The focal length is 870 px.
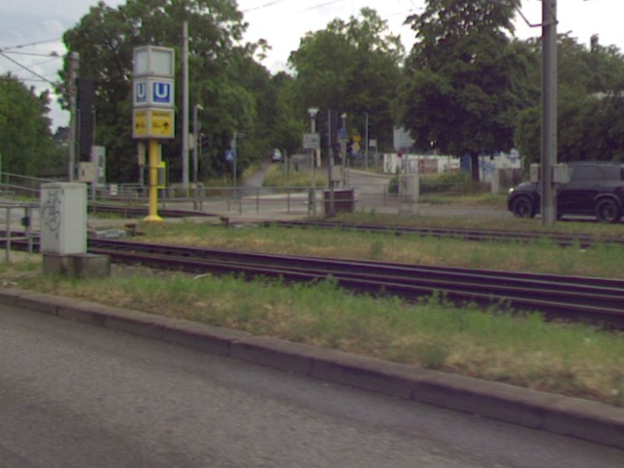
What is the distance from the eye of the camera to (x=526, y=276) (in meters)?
11.8

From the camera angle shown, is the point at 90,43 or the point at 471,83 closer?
the point at 471,83

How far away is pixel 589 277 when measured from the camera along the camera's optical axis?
1199cm

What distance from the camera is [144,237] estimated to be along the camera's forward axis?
20.8 metres

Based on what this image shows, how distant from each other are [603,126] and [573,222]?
6.20m

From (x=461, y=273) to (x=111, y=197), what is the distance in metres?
29.1

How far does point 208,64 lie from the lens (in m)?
70.1

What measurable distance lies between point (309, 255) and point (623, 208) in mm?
11446

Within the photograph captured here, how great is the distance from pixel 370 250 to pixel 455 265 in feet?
8.34

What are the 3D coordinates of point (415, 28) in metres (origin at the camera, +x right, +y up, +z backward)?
(5.71, 10.91, -46.55)

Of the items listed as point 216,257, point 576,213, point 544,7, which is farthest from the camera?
point 576,213

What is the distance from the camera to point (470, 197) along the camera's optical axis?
40816 millimetres

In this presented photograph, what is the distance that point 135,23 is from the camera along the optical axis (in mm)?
73319

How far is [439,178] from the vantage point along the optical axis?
50.8 m

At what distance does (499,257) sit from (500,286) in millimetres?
3044

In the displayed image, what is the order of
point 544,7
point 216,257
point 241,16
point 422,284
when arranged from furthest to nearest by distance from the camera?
point 241,16, point 544,7, point 216,257, point 422,284

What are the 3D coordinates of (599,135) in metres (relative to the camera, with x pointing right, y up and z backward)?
(10.95, 3.60, -31.73)

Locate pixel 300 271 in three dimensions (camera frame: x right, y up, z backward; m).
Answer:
(-0.12, -0.52, -12.80)

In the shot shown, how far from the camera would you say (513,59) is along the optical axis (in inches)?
1654

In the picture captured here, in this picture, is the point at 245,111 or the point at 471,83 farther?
the point at 245,111

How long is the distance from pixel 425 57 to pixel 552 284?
36045 millimetres

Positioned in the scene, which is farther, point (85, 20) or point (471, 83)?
point (85, 20)

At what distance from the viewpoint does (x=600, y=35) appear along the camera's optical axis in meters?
31.4
